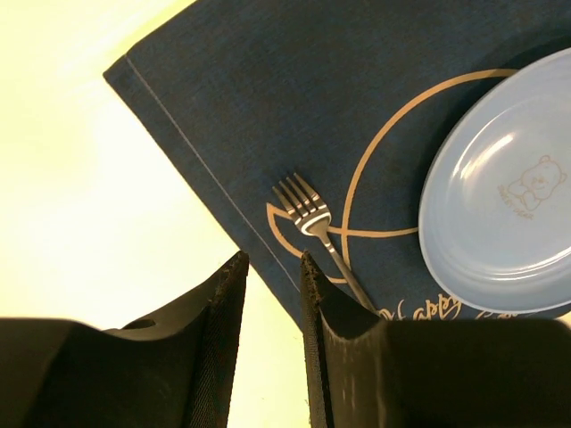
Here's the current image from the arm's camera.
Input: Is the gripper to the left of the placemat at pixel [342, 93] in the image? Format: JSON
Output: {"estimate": true}
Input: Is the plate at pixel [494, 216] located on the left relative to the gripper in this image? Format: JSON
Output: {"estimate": false}
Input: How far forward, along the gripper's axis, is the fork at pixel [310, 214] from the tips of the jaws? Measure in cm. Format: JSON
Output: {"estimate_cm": 8.4}
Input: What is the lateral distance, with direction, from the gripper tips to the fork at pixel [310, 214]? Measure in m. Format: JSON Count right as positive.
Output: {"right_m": 0.023}
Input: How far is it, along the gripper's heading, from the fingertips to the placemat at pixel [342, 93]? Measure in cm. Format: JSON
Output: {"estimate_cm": 12.0}
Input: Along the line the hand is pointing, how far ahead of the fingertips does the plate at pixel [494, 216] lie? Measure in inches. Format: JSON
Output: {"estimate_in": 3.6}
